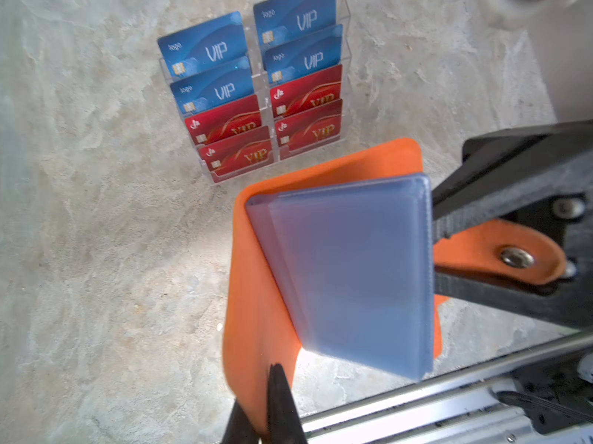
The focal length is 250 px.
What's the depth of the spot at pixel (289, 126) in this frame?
around 315 millimetres
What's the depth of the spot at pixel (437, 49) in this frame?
around 396 millimetres
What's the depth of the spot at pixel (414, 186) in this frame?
around 79 millimetres
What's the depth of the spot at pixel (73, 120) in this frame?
around 324 millimetres
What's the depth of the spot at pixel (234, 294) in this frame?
around 77 millimetres
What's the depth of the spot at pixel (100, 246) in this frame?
around 305 millimetres
